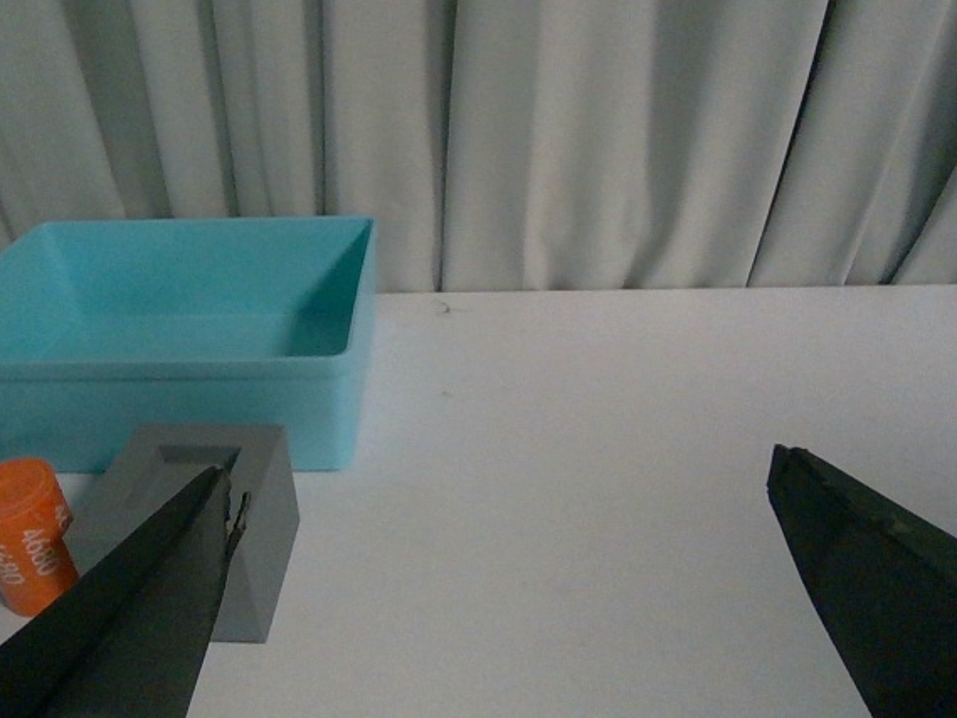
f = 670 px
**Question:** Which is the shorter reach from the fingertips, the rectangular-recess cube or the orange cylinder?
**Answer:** The rectangular-recess cube

